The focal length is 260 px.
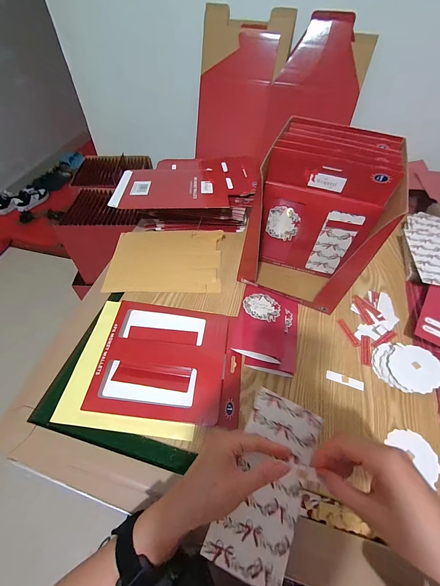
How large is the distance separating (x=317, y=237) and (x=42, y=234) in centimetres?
144.3

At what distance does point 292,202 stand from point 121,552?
49.0 cm

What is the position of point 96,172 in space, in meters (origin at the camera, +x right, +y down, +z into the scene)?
(-0.385, -0.375, 0.800)

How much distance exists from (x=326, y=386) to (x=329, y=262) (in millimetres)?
233

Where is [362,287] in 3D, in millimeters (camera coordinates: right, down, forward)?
(297, -11, 533)

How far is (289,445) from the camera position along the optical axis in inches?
11.86

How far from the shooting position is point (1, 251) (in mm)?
1165

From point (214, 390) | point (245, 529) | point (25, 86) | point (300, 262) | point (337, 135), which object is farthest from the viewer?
point (25, 86)

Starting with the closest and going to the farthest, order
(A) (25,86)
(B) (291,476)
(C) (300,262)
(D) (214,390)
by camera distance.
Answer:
(B) (291,476)
(D) (214,390)
(C) (300,262)
(A) (25,86)

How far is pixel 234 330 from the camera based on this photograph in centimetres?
45.4

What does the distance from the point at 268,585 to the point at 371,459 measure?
0.527ft

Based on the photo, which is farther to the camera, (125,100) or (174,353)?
(125,100)

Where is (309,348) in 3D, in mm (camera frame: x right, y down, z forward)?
(158, 98, 453)

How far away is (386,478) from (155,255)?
51.2 cm

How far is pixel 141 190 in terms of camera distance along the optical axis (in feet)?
1.82

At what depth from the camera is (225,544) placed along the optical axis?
25.2 centimetres

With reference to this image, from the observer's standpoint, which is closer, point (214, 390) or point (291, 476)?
point (291, 476)

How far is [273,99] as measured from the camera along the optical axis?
0.65 meters

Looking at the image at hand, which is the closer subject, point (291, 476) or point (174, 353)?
point (291, 476)

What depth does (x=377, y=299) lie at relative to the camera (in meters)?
0.52

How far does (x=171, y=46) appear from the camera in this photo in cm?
97.3

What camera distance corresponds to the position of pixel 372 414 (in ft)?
1.27

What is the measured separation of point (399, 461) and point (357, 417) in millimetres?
185
